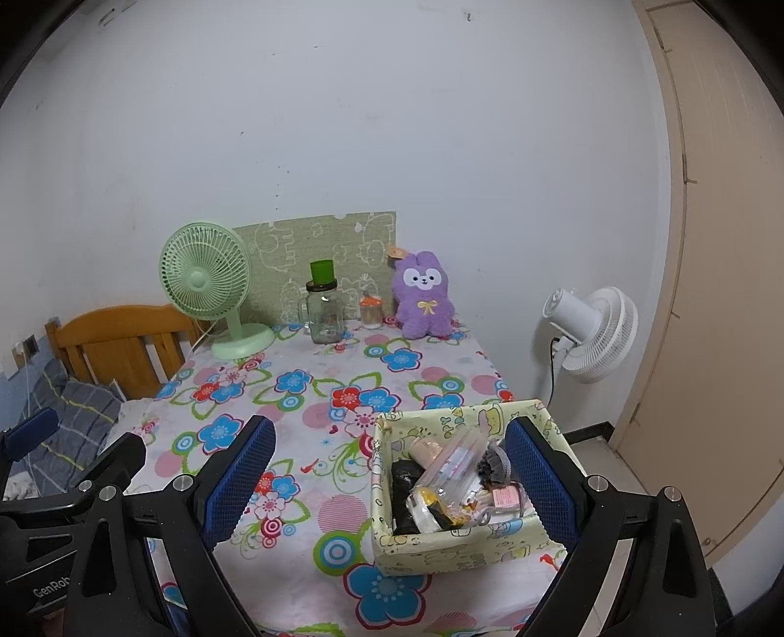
Input: After mirroring the image horizontally, which of the two has the smaller x coordinate, the white floor fan seen at <597, 326> or the green desk fan seen at <205, 261>?
Output: The white floor fan
Input: Which direction, right or left as seen in the image, should the purple plush rabbit be nudged to get it closer to the green desk fan seen at <205, 261>?
Output: Left
Input: If a divider is placed between the purple plush rabbit and the white floor fan seen at <597, 326>, on which side of it in the image does the white floor fan seen at <597, 326> end up, right or left?
Output: Right
